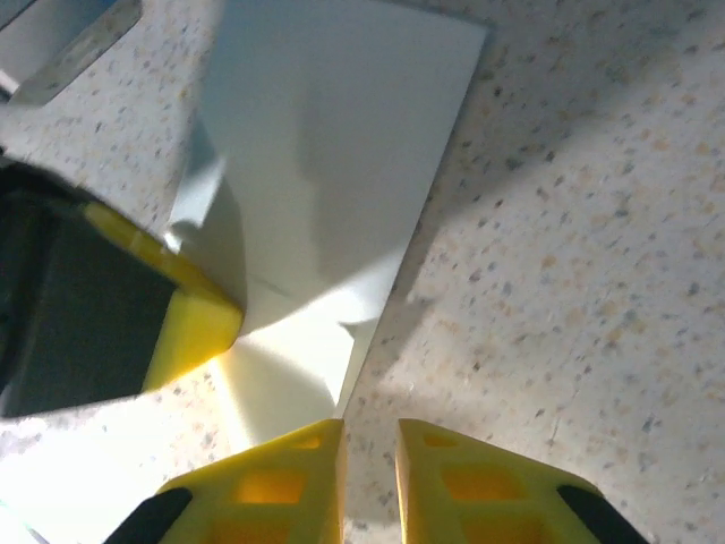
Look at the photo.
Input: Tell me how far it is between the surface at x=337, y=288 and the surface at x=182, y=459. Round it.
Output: 10 cm.
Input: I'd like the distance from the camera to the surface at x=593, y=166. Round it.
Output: 12 cm.
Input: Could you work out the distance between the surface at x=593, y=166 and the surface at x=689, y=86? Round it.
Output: 3 cm.
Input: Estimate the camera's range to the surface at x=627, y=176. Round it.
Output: 12 cm.
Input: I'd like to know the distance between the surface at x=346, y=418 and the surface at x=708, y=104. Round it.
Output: 14 cm.
